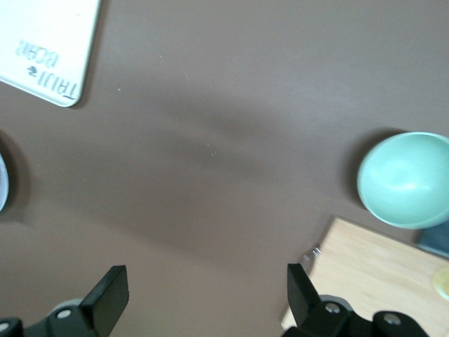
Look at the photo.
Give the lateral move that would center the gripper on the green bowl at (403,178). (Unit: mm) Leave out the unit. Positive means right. +281
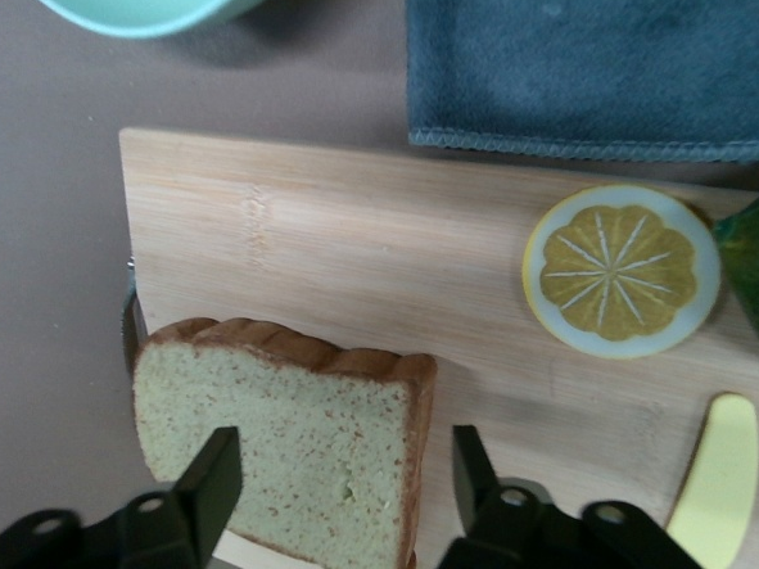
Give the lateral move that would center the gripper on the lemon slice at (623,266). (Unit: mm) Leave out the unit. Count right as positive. +89
